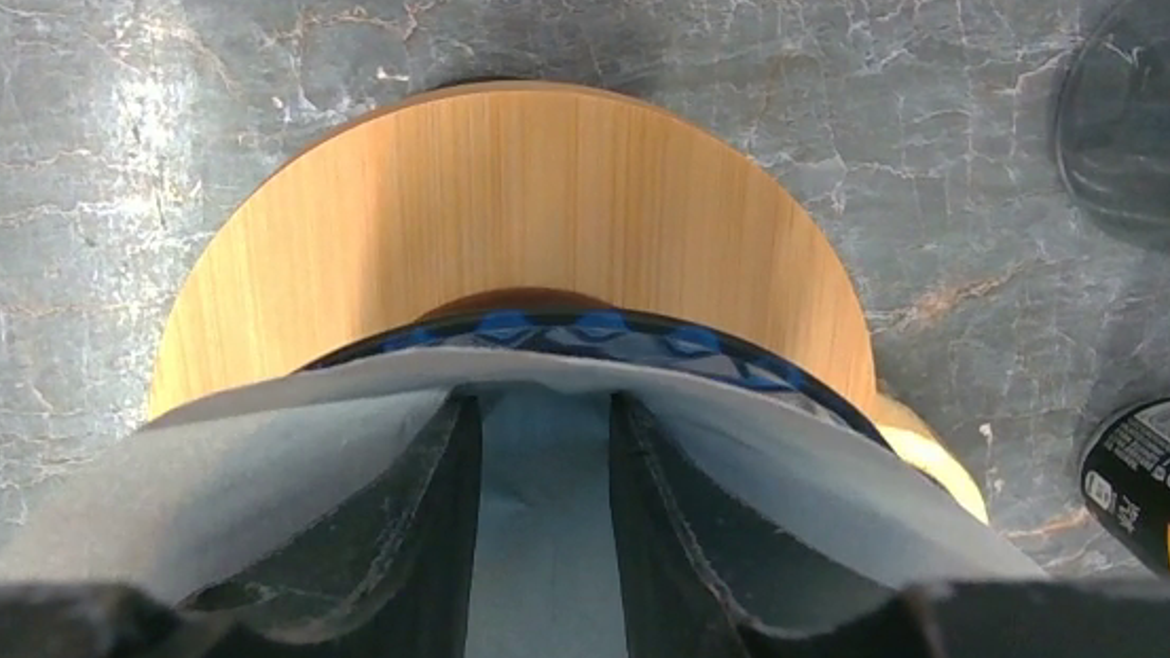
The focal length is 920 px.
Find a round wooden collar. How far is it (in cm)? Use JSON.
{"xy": [500, 187], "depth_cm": 13.3}
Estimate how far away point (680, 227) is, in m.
0.138
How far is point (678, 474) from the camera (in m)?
0.108
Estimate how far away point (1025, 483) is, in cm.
33.7
